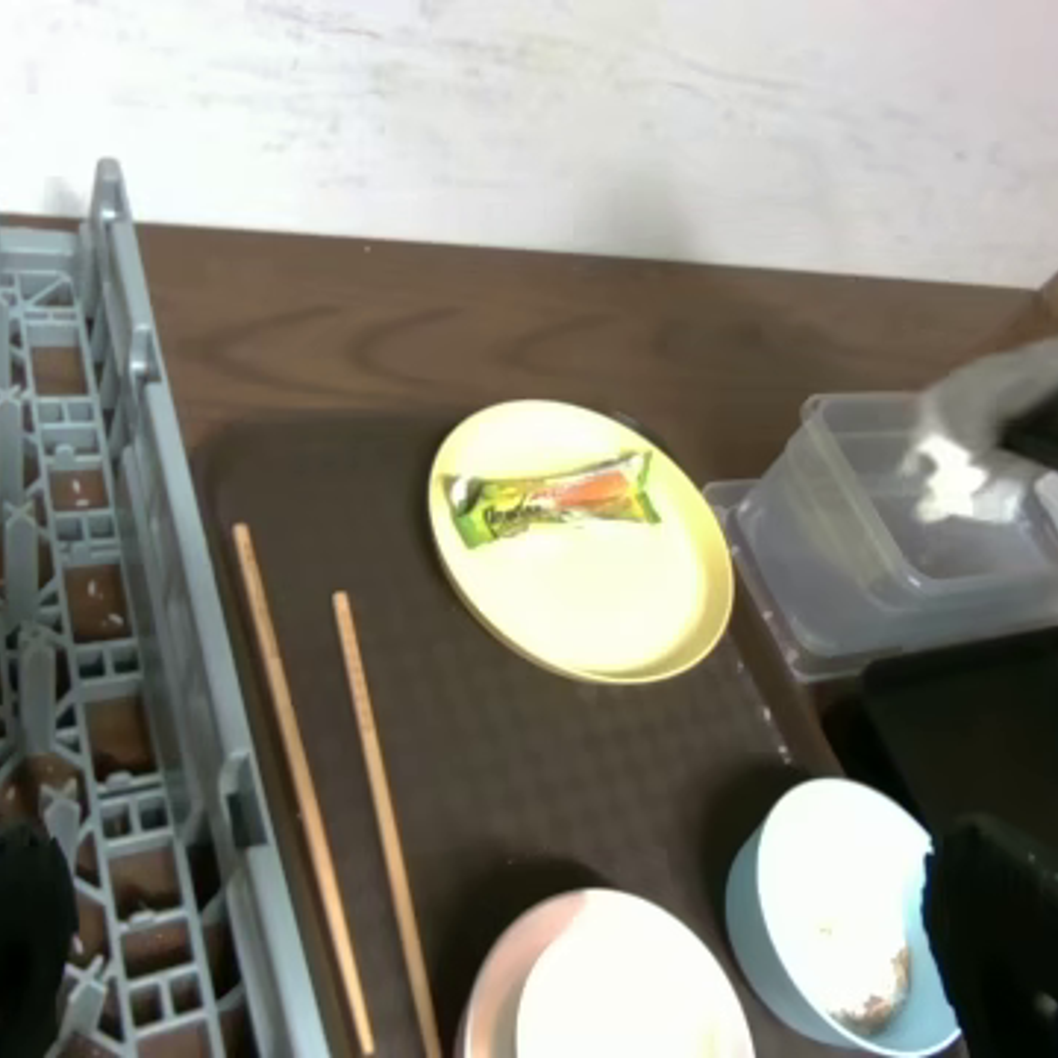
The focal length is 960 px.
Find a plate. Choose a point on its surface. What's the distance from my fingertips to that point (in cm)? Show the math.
Where the fingertips would meet: pixel (476, 868), depth ≈ 9.5 cm
Plate: pixel (601, 598), depth ≈ 52.9 cm
Ahead = object depth - fingertip depth = 52.9 - 9.5 = 43.4 cm
Right of the fingertips ≈ 6.4 cm
Down from the fingertips ≈ 0.4 cm
Distance = √(ahead² + right² + down²) = √(43.4² + 6.4² + 0.4²) = 43.9 cm
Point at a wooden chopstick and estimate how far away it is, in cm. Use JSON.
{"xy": [239, 530], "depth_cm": 46.4}
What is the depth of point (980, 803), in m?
0.552
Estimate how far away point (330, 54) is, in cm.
52.0
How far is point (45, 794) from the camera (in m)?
0.356
